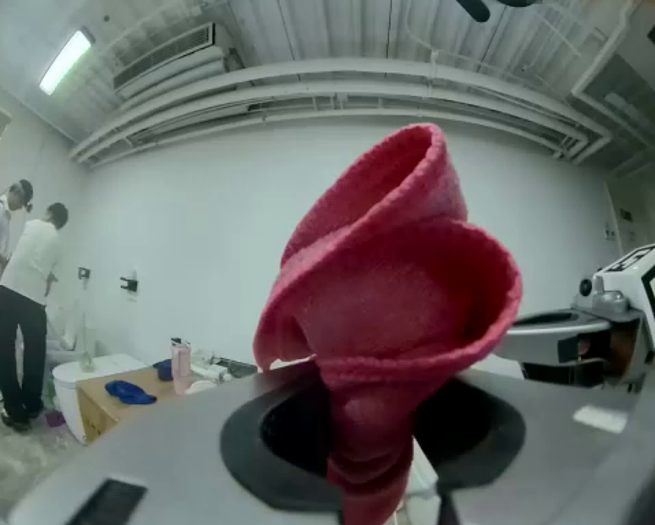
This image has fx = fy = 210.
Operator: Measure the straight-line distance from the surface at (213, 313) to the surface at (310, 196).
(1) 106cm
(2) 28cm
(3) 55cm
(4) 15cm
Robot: (1) 106cm
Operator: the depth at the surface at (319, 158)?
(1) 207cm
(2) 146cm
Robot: (2) 146cm
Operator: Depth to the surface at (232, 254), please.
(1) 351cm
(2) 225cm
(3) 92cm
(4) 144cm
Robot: (4) 144cm
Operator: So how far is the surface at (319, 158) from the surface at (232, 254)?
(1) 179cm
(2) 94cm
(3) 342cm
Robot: (2) 94cm
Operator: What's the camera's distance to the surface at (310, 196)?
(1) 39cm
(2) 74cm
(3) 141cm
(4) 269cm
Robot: (3) 141cm
